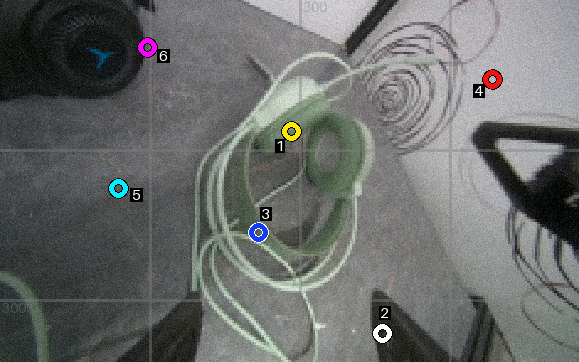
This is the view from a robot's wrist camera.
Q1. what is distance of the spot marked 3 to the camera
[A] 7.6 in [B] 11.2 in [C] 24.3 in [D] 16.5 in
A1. A

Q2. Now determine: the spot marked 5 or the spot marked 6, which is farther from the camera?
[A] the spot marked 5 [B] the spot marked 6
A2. B

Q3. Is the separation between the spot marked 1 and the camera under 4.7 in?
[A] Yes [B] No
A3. B

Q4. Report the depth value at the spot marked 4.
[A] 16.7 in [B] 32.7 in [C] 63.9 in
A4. A

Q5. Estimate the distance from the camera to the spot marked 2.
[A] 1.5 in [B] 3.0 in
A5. B

